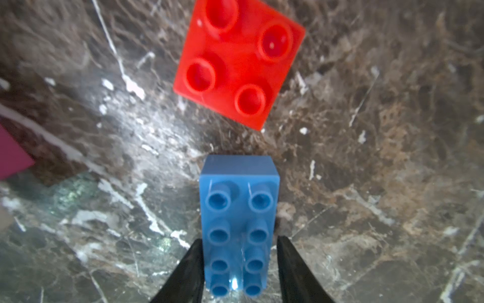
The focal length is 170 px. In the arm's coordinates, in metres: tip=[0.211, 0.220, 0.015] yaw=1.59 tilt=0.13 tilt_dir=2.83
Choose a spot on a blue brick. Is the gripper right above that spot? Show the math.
Blue brick: at (239, 180)
Spot straight below the gripper: (242, 247)
Gap right in the image ≈ -0.002 m
Gap up in the image ≈ 0.047 m
Image right, in the arm's axes = (cos(yaw), sin(yaw)) = (cos(1.59), sin(1.59)) = (-0.019, 1.000)
Image up, in the arm's axes = (-sin(yaw), cos(yaw)) = (-1.000, -0.019)
Move = gap right × image right + gap up × image up = -0.002 × (-0.019, 1.000) + 0.047 × (-1.000, -0.019) = (-0.047, -0.003) m
Target = tip + move = (0.211, 0.220) + (-0.047, -0.003) = (0.164, 0.217) m
Length of the move = √((-0.047)² + (-0.003)²) = 0.047 m
Lined up (within 0.02 m)? 0.047 ≥ 0.02, so no
